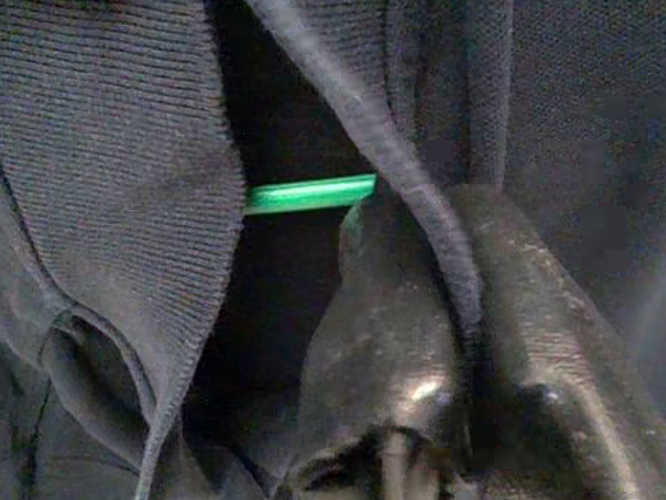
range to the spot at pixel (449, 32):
0.078 m
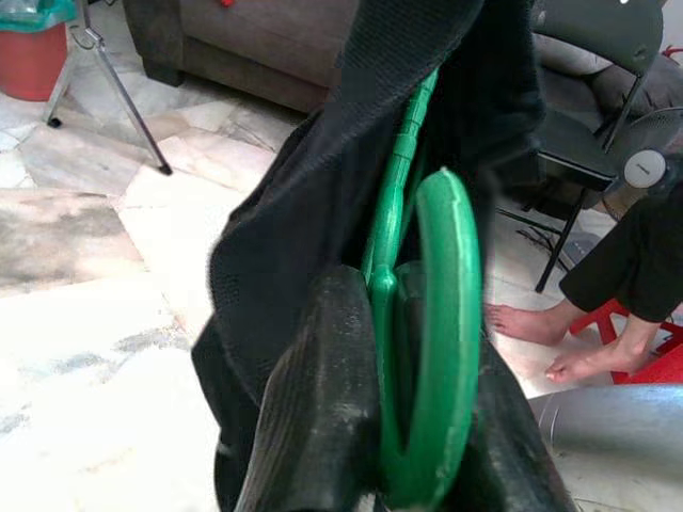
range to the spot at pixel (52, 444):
0.720 m
